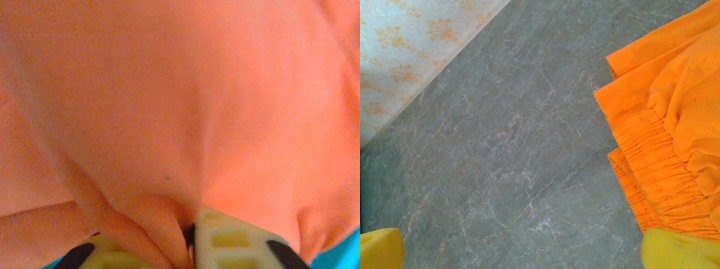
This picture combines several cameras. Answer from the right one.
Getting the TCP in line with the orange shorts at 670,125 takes 5in to the right and 0in up.
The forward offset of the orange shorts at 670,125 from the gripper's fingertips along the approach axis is 5in.
